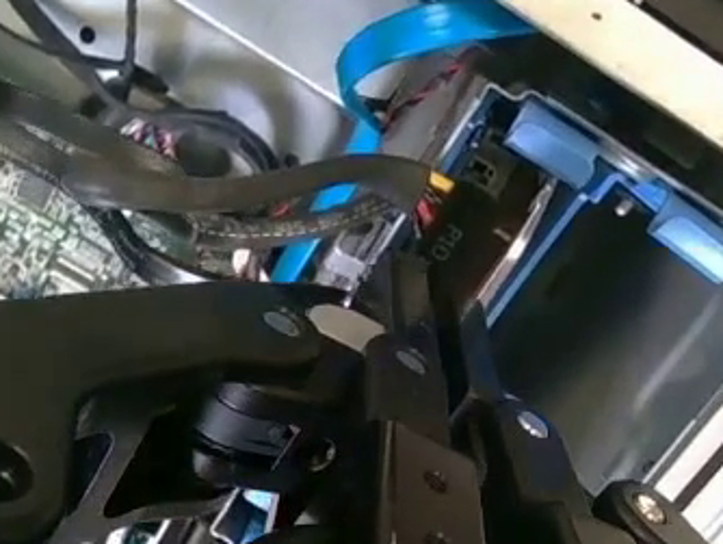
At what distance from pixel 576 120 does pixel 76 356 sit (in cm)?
10.2

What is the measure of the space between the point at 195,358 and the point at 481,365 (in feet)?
0.182

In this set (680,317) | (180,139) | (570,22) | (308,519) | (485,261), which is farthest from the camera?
(180,139)

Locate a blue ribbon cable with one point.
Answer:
[414,46]

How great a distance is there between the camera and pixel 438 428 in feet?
0.350

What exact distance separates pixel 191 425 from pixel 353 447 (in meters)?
0.020

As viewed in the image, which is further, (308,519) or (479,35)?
(479,35)

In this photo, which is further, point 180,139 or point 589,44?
point 180,139

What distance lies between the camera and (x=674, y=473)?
162 millimetres

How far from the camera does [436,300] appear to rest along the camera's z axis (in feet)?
0.531

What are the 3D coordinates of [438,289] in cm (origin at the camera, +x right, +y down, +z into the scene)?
(1.5, 0.3, 16.3)

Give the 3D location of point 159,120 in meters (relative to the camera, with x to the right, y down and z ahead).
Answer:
(-0.067, -0.050, 0.291)

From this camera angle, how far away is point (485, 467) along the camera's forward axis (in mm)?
118

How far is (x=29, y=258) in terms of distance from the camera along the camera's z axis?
12.48 inches

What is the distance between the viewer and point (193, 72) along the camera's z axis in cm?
30.4

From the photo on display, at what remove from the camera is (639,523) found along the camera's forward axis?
0.362 ft

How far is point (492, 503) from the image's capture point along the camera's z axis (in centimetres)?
11.1

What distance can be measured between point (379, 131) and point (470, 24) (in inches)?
2.18
